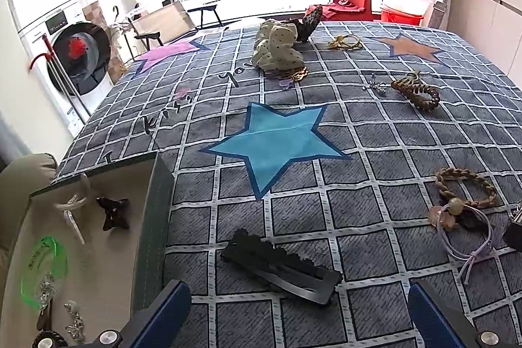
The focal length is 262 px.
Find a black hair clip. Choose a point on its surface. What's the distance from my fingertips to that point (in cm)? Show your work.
Where the fingertips would meet: pixel (298, 275), depth ~ 13.1 cm
Black hair clip: pixel (281, 267), depth ~ 16.8 cm
Ahead = object depth - fingertip depth = 16.8 - 13.1 = 3.7 cm
Right of the fingertips ~ -1.1 cm
Down from the fingertips ~ 0.4 cm
Total distance = sqrt(ahead**2 + right**2 + down**2) = sqrt(3.7**2 + (-1.1)**2 + 0.4**2) = 3.9 cm
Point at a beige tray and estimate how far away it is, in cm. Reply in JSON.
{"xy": [156, 222], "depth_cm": 17.4}
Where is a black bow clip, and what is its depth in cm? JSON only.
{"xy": [114, 211], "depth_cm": 17.9}
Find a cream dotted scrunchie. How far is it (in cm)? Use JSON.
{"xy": [275, 49], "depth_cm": 29.9}
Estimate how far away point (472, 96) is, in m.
0.29
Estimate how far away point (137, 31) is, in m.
1.07
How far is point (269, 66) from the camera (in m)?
0.31
